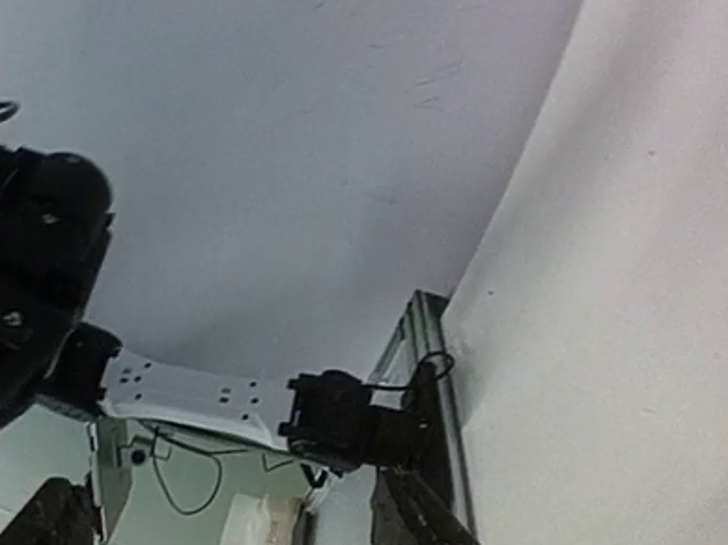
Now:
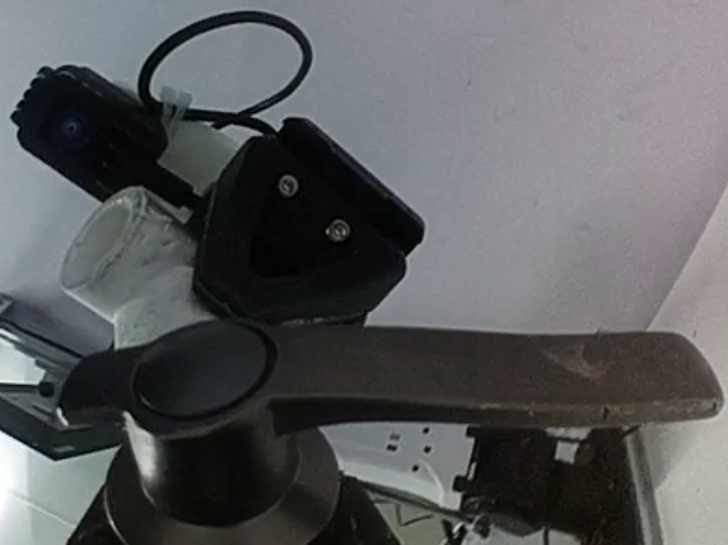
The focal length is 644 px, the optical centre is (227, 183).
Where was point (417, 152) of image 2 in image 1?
[234, 145]
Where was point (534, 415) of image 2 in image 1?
on the gripper
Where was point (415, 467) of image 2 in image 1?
[244, 416]
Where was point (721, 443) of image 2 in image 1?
[507, 389]
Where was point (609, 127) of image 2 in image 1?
[406, 116]
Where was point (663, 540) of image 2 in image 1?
[467, 473]
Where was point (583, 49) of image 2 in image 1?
[377, 50]
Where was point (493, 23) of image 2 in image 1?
[295, 31]
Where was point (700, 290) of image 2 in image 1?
[496, 255]
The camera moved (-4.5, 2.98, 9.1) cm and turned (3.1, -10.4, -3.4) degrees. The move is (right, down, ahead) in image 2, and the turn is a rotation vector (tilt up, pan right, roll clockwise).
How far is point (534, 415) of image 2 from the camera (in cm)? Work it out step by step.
Same point in image 1: it moves with the camera, so can't triangulate
Depth ≈ 7.7 cm
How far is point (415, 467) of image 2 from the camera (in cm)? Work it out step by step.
Same point in image 1: (244, 416)
Lens distortion: too large to triangulate
Depth ≈ 46.9 cm
